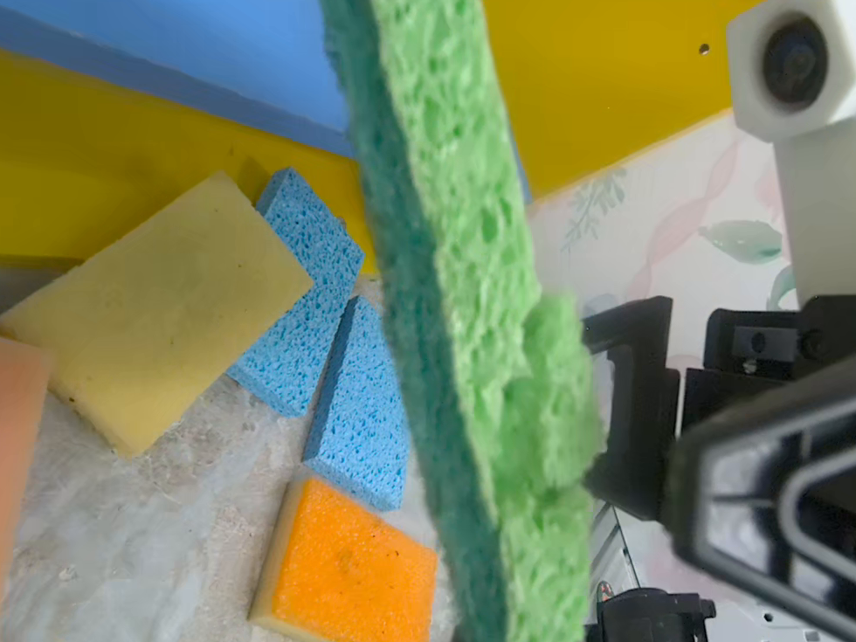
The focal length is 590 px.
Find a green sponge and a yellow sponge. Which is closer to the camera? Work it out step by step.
Green sponge: at (490, 355), depth ≈ 7.0 cm
Yellow sponge: at (163, 307), depth ≈ 26.0 cm
Compare the depths: 7.0 < 26.0
Closer: green sponge
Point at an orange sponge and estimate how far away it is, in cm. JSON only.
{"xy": [344, 595], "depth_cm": 31.2}
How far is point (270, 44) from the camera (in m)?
0.200
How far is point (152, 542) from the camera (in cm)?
25.6
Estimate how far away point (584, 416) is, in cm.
7.8
